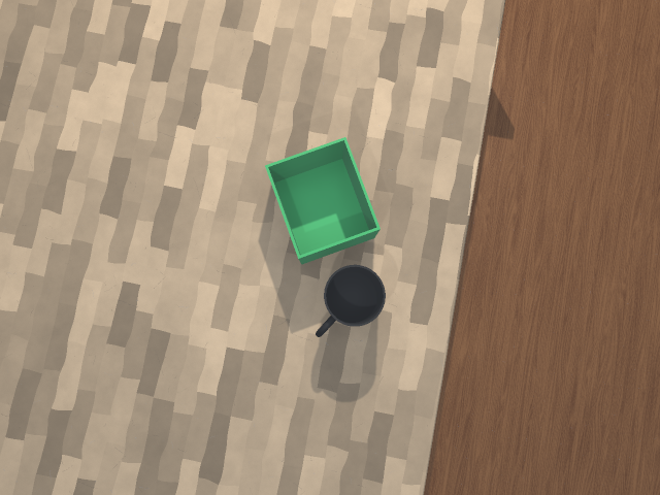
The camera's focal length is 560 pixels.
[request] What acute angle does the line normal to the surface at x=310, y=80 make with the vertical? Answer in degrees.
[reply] 0 degrees
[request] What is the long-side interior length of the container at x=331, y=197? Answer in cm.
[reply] 13.6 centimeters
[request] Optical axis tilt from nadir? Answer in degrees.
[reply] 6 degrees
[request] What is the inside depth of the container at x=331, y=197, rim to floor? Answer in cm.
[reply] 10.0 centimeters
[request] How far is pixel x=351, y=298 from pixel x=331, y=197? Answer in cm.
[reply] 16.5 centimeters
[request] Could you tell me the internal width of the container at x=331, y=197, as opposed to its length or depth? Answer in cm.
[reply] 11.6 centimeters
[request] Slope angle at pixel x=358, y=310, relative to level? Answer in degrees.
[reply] 0 degrees
